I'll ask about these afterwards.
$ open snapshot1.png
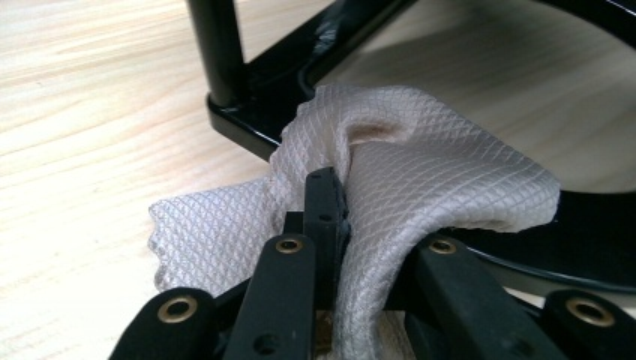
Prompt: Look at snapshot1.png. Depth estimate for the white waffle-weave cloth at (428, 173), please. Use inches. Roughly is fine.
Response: 3

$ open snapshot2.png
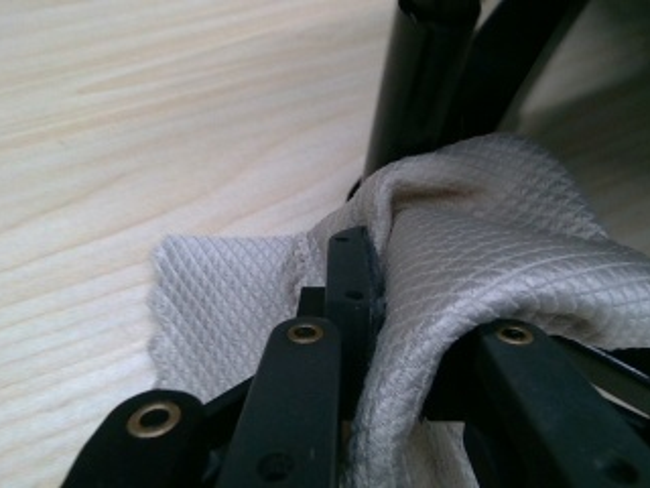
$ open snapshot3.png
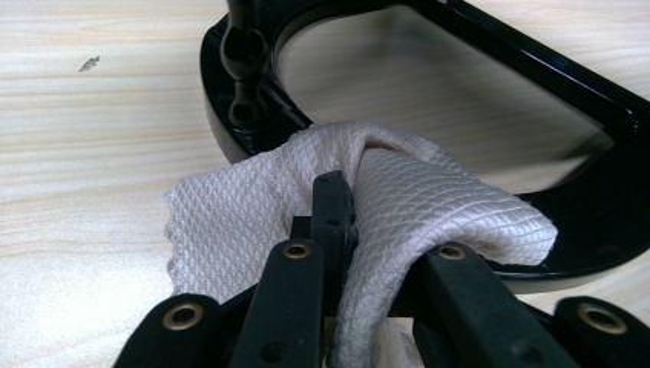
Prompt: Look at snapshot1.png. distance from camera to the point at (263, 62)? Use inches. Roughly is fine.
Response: 6

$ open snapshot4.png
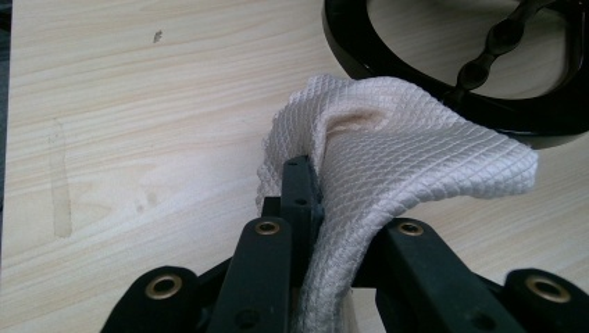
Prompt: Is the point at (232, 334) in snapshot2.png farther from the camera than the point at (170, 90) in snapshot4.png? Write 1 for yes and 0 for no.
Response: 0

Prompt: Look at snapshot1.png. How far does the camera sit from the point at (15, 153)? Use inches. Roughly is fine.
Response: 6

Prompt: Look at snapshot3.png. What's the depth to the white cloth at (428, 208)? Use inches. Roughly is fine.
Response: 3

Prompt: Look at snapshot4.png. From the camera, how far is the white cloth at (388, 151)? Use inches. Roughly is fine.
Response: 4

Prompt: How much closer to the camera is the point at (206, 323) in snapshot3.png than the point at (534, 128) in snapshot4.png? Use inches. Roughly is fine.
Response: 6

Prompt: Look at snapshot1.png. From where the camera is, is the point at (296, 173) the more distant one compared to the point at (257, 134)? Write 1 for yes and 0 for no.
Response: 0

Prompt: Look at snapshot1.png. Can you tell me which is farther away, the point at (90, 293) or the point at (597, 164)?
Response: point at (597, 164)

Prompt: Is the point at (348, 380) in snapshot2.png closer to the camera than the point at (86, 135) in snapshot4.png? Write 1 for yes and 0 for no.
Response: 1

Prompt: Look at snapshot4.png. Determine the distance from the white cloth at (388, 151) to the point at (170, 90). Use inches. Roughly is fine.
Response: 8

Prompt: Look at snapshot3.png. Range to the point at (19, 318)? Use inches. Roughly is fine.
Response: 4

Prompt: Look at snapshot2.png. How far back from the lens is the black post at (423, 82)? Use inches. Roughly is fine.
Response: 4

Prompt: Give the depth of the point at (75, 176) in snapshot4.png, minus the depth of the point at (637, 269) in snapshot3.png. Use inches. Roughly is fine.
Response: 2

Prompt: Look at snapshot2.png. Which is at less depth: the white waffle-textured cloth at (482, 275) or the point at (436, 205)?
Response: white waffle-textured cloth at (482, 275)

